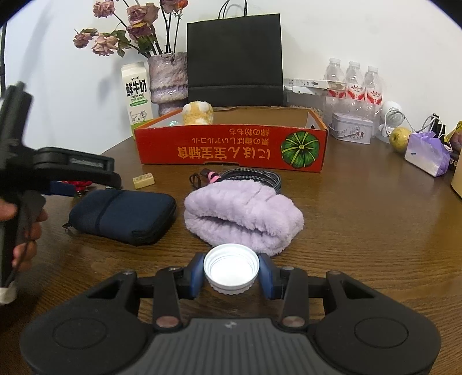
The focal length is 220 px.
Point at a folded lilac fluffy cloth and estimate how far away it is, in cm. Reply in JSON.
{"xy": [245, 216], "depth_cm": 16.1}
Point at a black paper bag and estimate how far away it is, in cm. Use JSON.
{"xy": [234, 61], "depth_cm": 44.3}
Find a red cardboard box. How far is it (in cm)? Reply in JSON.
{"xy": [231, 147], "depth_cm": 31.9}
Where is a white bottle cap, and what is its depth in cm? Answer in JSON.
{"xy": [231, 270], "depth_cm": 12.9}
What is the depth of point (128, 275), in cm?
8.4
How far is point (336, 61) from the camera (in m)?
0.436
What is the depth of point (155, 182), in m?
0.310
